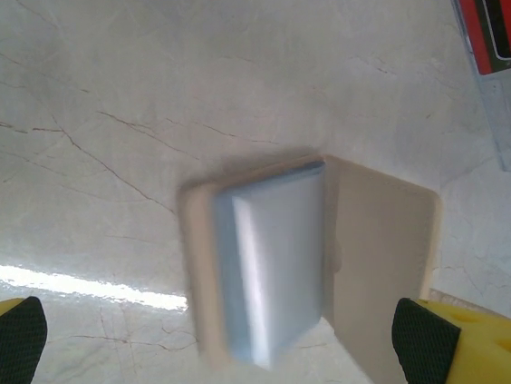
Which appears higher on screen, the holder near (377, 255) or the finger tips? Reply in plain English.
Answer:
The holder near (377, 255) is higher in the image.
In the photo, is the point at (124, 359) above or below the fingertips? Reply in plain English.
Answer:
The point at (124, 359) appears below the fingertips in the photo.
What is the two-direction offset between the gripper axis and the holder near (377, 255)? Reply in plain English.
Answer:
In the gripper's own frame, pointing the fingers straight at the holder near (377, 255) calls for a shift of 76 millimeters right and 32 millimeters down.
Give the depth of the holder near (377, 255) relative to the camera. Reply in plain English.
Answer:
From the viewpoint of this photo, the holder near (377, 255) is 168 millimeters away.
